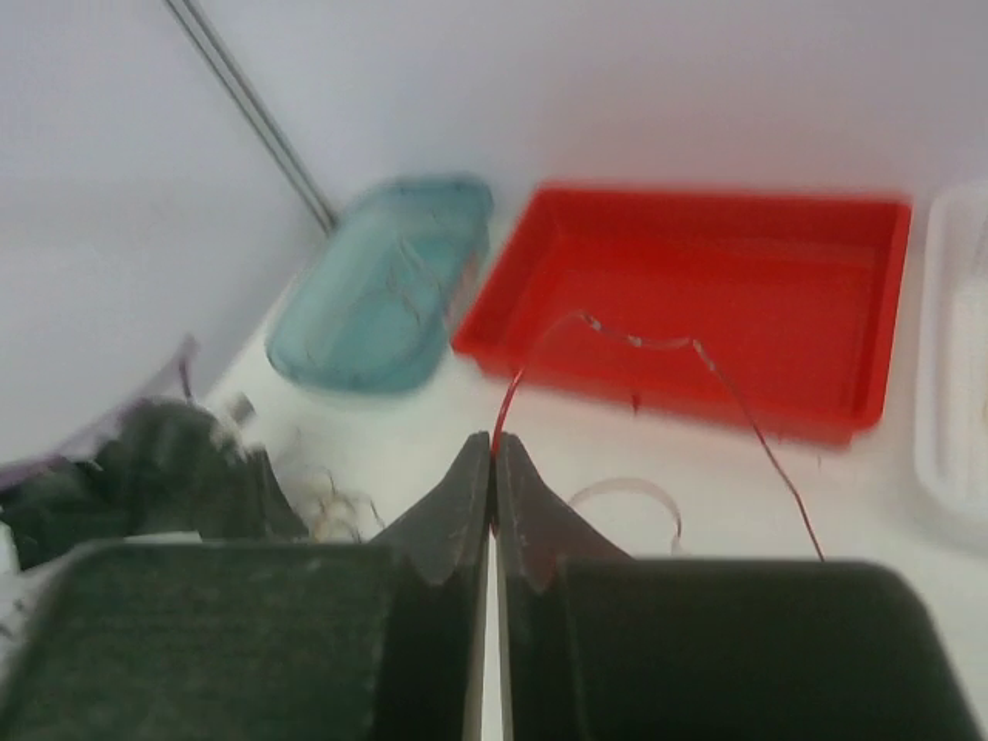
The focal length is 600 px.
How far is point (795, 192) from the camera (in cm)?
69.5
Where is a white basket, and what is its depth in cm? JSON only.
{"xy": [951, 382], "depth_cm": 55.1}
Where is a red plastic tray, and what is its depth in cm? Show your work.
Pixel: (783, 281)
Opposite edges: (494, 267), (893, 326)
Apparent span = √((893 - 494)² + (326 - 267)²) = 403 px
True span ≈ 43.2 cm
Distance = focal length × true span / apparent span = 600 × 43.2 / 403 = 64.3 cm
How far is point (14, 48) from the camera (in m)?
0.678
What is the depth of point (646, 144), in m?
0.725
